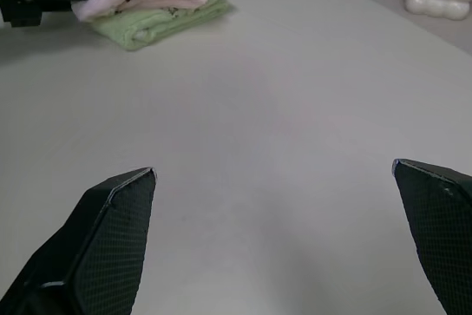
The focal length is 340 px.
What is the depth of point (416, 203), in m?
0.089
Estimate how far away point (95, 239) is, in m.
0.063
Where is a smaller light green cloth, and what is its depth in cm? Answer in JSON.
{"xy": [135, 30], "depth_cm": 38.0}
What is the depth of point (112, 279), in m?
0.068
